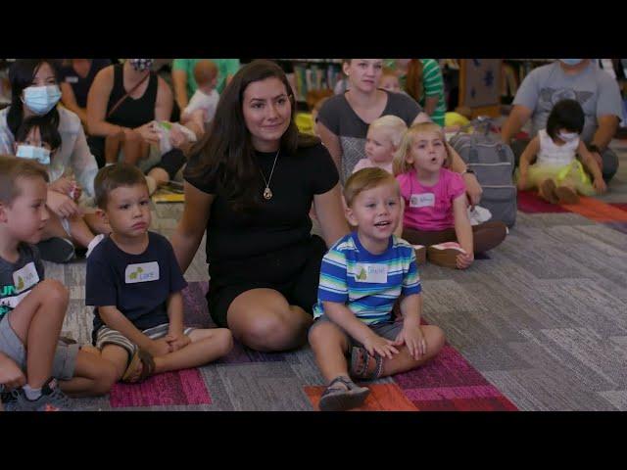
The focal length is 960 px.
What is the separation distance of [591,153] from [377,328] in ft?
10.9

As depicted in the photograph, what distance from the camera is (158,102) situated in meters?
5.60

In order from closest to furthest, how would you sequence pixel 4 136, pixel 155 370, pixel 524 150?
pixel 155 370, pixel 4 136, pixel 524 150

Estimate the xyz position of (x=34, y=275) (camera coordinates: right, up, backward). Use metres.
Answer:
(-0.74, -0.11, -2.52)

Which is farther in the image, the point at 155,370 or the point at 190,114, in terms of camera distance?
the point at 190,114

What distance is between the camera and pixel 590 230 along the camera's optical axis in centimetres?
485

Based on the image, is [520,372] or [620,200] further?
[620,200]

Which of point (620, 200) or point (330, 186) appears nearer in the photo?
point (330, 186)

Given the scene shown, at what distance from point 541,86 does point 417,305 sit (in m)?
3.56

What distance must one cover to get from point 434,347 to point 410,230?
1.41 meters

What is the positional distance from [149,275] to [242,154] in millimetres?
487

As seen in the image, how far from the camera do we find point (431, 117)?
20.8 ft

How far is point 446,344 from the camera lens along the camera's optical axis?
319 centimetres

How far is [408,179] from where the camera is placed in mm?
4195

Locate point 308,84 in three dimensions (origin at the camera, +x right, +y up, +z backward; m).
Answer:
(-0.05, 1.40, -8.90)

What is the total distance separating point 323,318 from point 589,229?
2.41 metres

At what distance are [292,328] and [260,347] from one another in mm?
122

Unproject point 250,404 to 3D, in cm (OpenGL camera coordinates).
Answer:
(-18, -47, -266)

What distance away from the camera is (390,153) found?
435 centimetres

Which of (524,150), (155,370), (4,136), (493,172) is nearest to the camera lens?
(155,370)

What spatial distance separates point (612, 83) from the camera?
6.02m

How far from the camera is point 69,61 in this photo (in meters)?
6.01

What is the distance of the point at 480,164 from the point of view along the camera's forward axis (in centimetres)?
482
